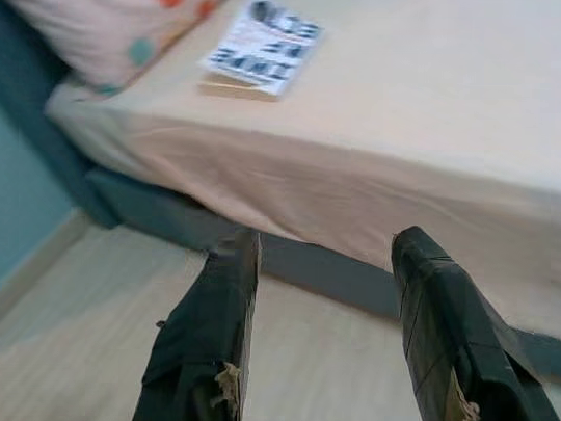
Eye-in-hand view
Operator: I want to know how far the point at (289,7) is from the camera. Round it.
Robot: 77 centimeters.
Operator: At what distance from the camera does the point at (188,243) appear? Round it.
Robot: 95 centimeters.
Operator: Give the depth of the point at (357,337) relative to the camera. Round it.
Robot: 81 centimeters.
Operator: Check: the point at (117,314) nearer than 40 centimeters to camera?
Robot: No.
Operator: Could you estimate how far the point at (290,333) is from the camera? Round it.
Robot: 83 centimeters.
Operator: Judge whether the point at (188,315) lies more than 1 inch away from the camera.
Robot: Yes.
